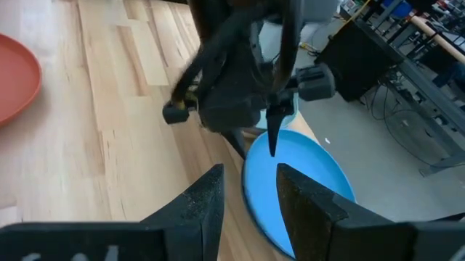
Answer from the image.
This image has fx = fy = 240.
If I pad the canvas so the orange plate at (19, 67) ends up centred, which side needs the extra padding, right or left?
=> left
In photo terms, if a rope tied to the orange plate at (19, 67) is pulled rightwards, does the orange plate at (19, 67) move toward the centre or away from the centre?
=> toward the centre
